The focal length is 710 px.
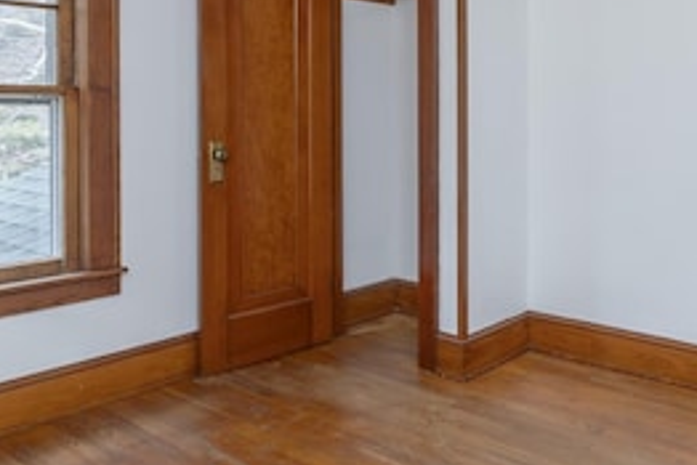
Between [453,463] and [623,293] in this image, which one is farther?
[623,293]

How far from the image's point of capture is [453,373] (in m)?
3.21

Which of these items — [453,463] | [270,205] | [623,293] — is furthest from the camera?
[270,205]

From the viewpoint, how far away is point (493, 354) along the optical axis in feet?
10.8

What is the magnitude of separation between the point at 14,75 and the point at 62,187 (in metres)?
0.47

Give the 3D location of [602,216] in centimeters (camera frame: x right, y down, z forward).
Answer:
(117, -7, 314)

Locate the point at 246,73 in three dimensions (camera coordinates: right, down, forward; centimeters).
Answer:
(-44, -76, 350)

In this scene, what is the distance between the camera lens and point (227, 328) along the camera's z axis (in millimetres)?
3553

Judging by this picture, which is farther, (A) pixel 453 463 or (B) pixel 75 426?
(B) pixel 75 426

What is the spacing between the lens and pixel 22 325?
3.16m

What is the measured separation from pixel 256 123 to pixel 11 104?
926 millimetres

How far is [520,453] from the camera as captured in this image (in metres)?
2.47

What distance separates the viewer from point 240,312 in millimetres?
3592

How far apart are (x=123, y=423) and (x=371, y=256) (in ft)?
5.17

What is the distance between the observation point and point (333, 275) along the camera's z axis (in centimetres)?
388

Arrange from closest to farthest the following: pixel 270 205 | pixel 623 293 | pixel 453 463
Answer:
pixel 453 463 < pixel 623 293 < pixel 270 205

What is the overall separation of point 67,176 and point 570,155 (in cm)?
212

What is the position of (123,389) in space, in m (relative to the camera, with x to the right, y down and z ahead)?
(-0.84, 0.61, 3.38)

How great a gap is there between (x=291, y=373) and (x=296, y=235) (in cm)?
67

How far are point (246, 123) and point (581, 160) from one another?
1.57 metres

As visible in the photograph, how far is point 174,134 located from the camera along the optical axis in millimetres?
3462

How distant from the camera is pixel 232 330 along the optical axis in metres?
3.57
